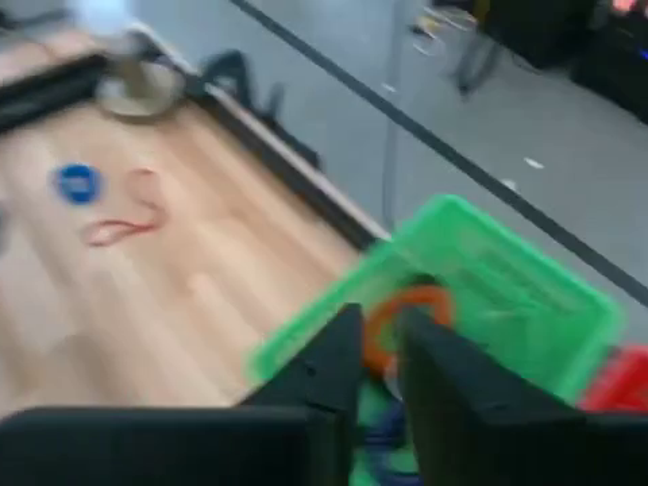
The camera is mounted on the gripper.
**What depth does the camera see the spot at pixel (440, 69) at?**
~2.07 m

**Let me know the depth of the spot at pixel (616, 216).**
~1.55 m

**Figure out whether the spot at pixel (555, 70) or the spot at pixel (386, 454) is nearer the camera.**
the spot at pixel (386, 454)

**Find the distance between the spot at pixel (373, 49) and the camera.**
~2.16 m

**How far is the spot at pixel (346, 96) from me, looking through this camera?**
~1.93 m

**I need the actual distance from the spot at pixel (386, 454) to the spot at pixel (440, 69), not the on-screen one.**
~2.14 m

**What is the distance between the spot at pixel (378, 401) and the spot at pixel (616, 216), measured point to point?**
~1.69 m

